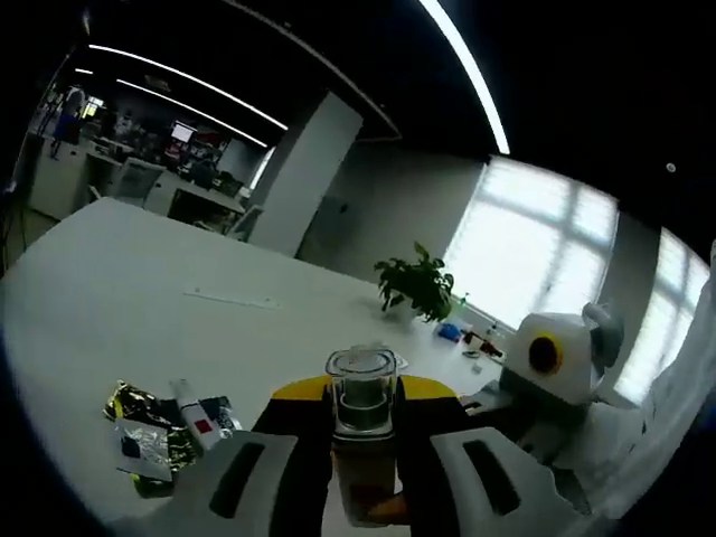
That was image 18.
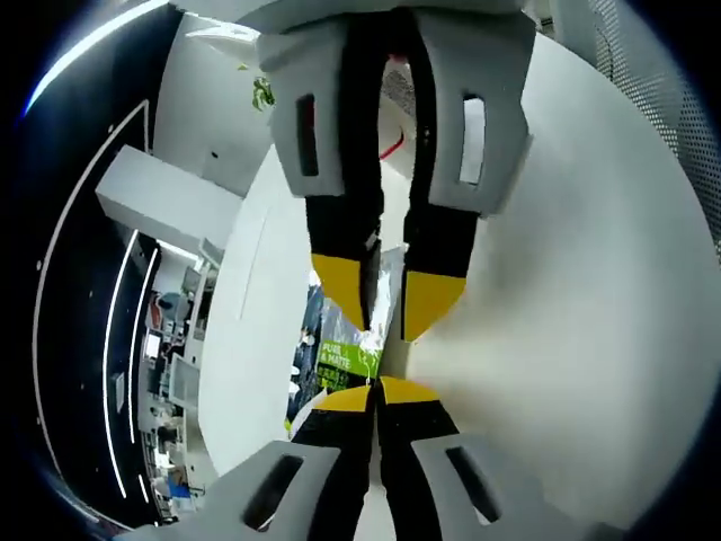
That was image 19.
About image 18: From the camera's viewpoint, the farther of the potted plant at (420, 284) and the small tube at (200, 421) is the potted plant.
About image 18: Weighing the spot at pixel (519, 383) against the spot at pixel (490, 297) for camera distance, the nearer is the spot at pixel (519, 383).
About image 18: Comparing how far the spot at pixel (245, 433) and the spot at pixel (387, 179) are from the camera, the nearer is the spot at pixel (245, 433).
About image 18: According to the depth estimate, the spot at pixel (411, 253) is 287.2 cm from the camera.
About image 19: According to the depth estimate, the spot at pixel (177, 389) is 106.4 cm from the camera.
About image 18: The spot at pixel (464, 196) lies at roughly 259.4 cm from the camera.
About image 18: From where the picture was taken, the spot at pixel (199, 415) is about 16.5 cm away.
